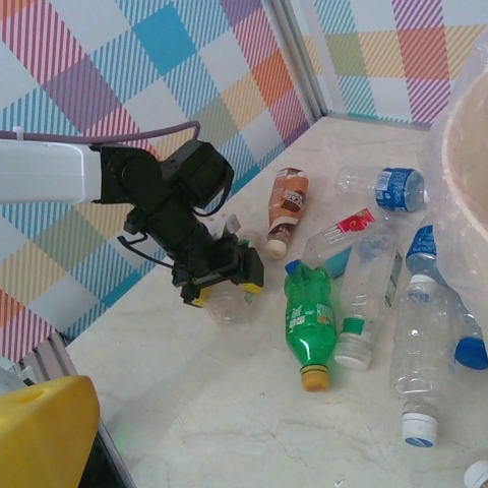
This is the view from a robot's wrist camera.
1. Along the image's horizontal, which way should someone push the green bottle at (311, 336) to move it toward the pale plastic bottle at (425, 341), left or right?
right
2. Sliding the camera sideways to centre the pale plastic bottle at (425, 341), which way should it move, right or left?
right
